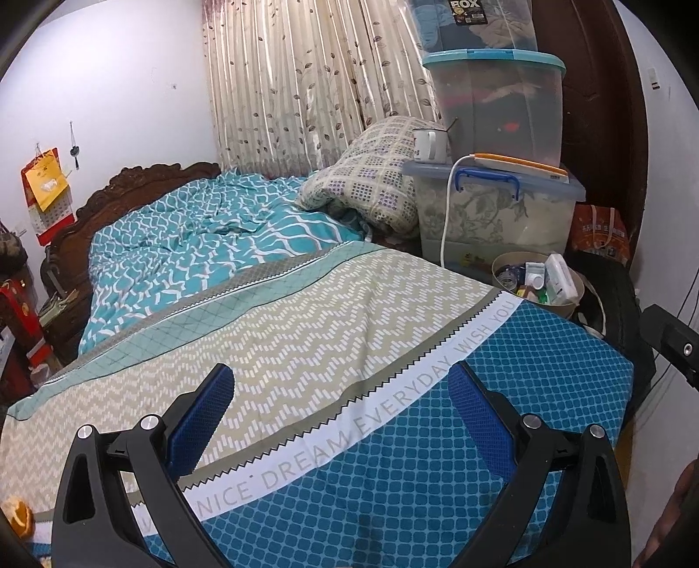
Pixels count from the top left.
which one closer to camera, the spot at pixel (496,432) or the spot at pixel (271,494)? The spot at pixel (496,432)
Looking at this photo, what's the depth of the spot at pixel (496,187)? Roughly 49.7 cm
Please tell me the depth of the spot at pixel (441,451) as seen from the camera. Roughly 21.0 cm
